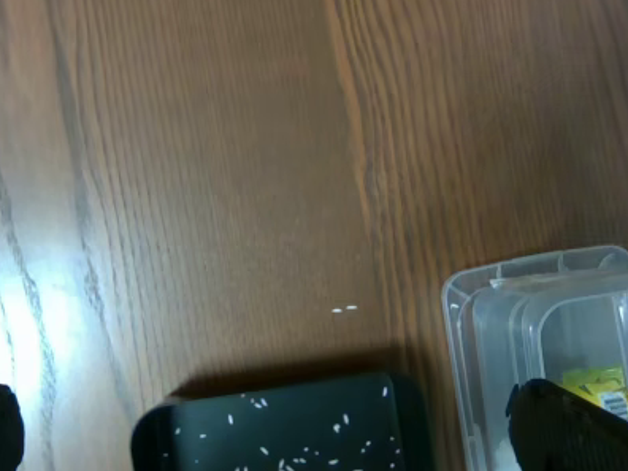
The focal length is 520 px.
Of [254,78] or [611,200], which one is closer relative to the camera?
[254,78]

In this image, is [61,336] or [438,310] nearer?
[61,336]

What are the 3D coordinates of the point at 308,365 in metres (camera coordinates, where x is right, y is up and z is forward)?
(-0.005, -0.092, 0.367)

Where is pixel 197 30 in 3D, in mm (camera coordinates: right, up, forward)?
(-82, 144, 354)

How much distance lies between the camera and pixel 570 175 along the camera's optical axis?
1.293 ft

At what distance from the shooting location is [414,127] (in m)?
0.38

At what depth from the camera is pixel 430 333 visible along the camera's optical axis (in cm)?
38.0

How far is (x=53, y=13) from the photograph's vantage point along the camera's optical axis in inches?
13.37

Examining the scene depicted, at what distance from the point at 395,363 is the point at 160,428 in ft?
0.56

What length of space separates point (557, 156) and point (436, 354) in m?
0.17

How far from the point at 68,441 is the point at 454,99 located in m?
0.36

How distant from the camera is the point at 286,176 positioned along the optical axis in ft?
1.19

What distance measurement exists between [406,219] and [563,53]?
170 mm

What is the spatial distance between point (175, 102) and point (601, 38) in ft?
1.04

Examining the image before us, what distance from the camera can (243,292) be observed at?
36.0cm

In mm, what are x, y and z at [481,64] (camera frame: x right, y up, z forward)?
(120, 124, 384)

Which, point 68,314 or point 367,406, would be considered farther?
point 367,406

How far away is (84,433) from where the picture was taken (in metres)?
0.34

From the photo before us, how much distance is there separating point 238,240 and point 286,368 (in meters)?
0.10

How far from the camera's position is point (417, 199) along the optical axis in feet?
1.24

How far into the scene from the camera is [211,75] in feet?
1.17
